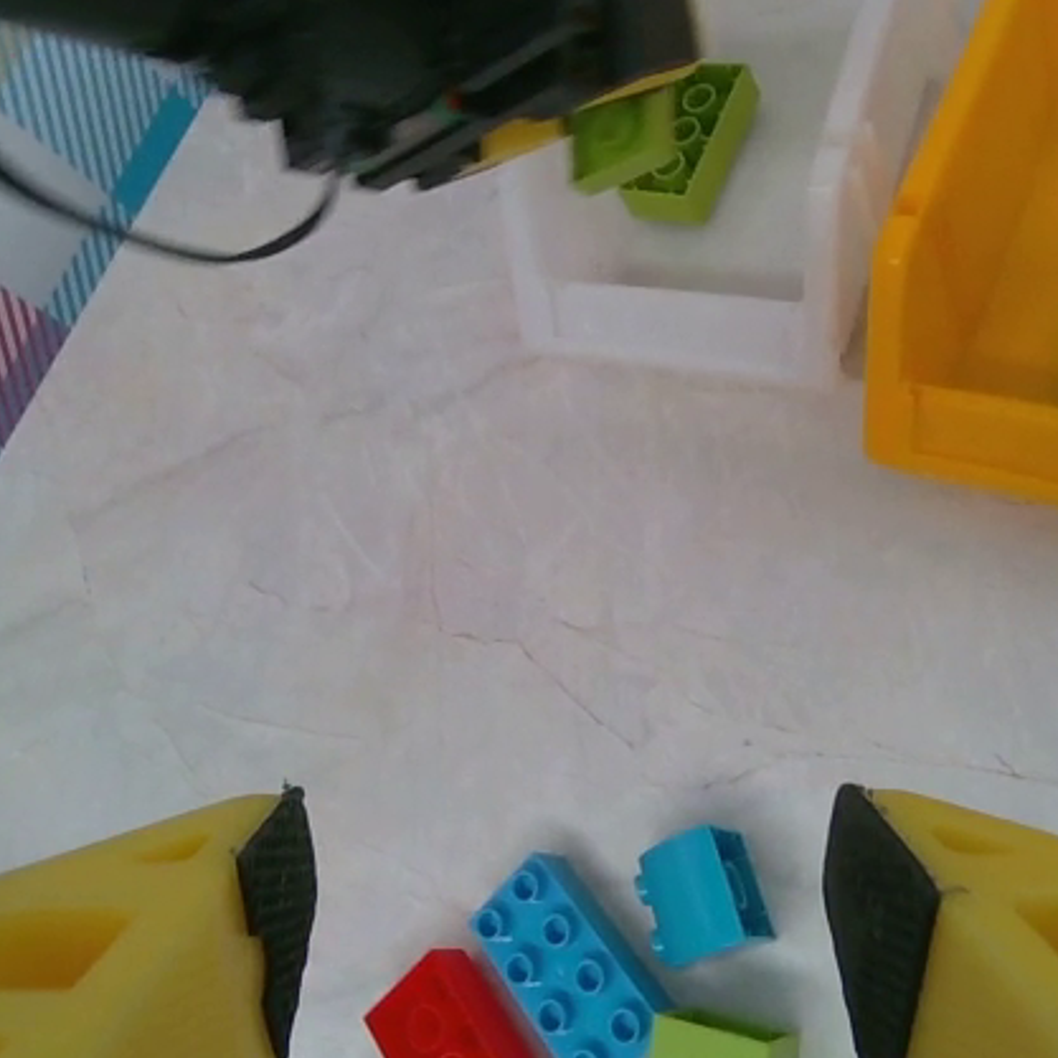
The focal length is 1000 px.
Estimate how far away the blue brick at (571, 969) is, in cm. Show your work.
Actual size: about 3.5 cm
Endpoints: (521, 1007), (618, 934)
Size in the image = sqrt((618 - 521)^2 + (1007 - 934)^2) = 121 px
Depth = focal length * actual size / size in the image = 1000 * 3.5 / 121 = 28.9 cm
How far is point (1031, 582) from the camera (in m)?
0.291
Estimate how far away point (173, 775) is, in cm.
40.9
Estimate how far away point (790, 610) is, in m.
0.321
